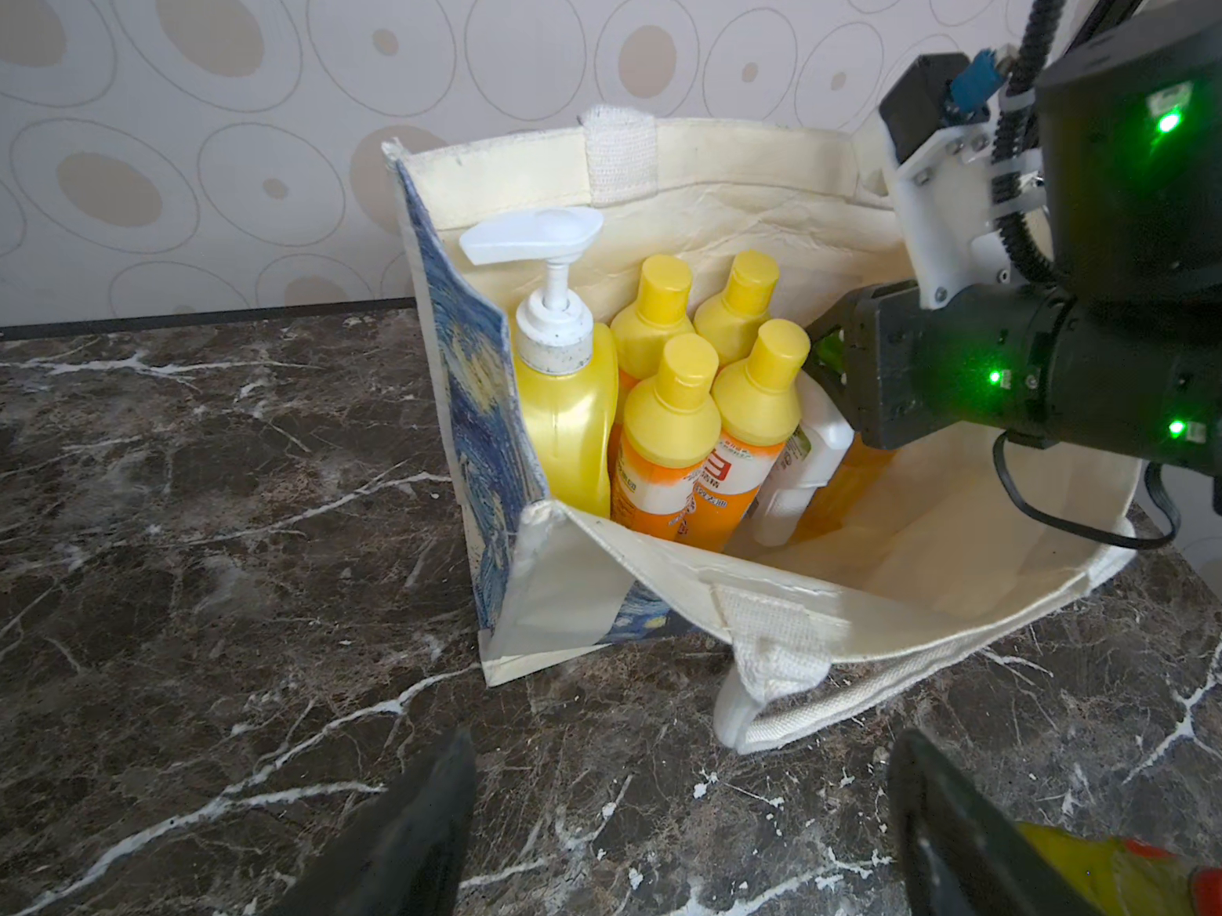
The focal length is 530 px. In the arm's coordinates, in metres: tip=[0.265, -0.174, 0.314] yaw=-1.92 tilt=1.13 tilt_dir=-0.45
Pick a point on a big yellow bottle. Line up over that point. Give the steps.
Big yellow bottle: pixel (563, 353)
Spot straight below the gripper: (583, 850)
Gap right in the picture ≈ -0.041 m
Gap up in the picture ≈ 0.162 m
Picture right, in the arm's axes = (cos(yaw), sin(yaw)) = (cos(-1.92), sin(-1.92)) = (-0.342, -0.940)
Picture up, in the arm's axes = (-sin(yaw), cos(yaw)) = (0.940, -0.342)
Move = gap right · picture right + gap up · picture up = -0.041 · (-0.342, -0.940) + 0.162 · (0.940, -0.342) = (0.166, -0.017) m
New position = tip + move = (0.265, -0.174) + (0.166, -0.017) = (0.431, -0.191) m
Distance to move = √(0.166² + (-0.017)²) = 0.167 m
Already lined up (within 0.02 m)? 0.167 ≥ 0.02, so no
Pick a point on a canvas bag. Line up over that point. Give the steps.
Canvas bag: pixel (773, 173)
Spot straight below the gripper: (583, 850)
Gap right in the picture ≈ 0.055 m
Gap up in the picture ≈ 0.272 m
Picture right, in the arm's axes = (cos(yaw), sin(yaw)) = (cos(-1.92), sin(-1.92)) = (-0.342, -0.940)
Picture up, in the arm's axes = (-sin(yaw), cos(yaw)) = (0.940, -0.342)
Move = gap right · picture right + gap up · picture up = 0.055 · (-0.342, -0.940) + 0.272 · (0.940, -0.342) = (0.237, -0.145) m
New position = tip + move = (0.265, -0.174) + (0.237, -0.145) = (0.502, -0.319) m
Distance to move = √(0.237² + (-0.145)²) = 0.278 m
Already lined up (within 0.02 m)? 0.278 ≥ 0.02, so no
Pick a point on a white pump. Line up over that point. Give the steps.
White pump: pixel (548, 235)
Spot straight below the gripper: (583, 850)
Gap right in the picture ≈ -0.049 m
Gap up in the picture ≈ 0.169 m
Picture right, in the arm's axes = (cos(yaw), sin(yaw)) = (cos(-1.92), sin(-1.92)) = (-0.342, -0.940)
Picture up, in the arm's axes = (-sin(yaw), cos(yaw)) = (0.940, -0.342)
Move = gap right · picture right + gap up · picture up = -0.049 · (-0.342, -0.940) + 0.169 · (0.940, -0.342) = (0.176, -0.012) m
New position = tip + move = (0.265, -0.174) + (0.176, -0.012) = (0.441, -0.186) m
Distance to move = √(0.176² + (-0.012)²) = 0.176 m
Already lined up (within 0.02 m)? 0.176 ≥ 0.02, so no
